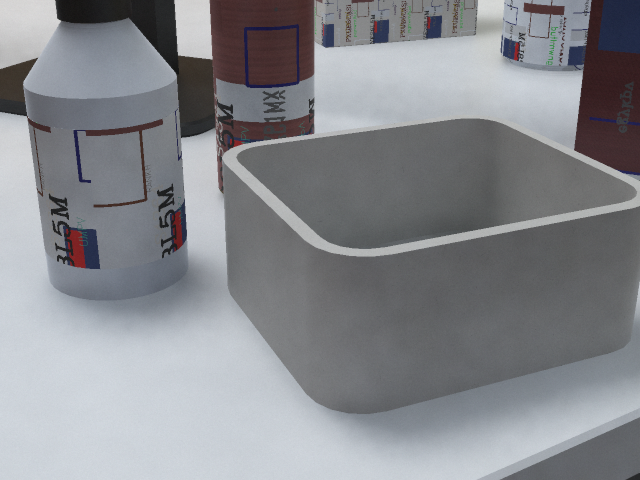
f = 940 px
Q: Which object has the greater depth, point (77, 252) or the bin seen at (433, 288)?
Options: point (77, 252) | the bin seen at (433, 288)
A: point (77, 252)
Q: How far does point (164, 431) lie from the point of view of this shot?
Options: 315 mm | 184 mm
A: 315 mm
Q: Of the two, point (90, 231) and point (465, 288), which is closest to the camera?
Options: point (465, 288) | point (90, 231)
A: point (465, 288)
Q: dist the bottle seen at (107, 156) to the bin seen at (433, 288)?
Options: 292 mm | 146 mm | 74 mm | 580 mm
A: 146 mm
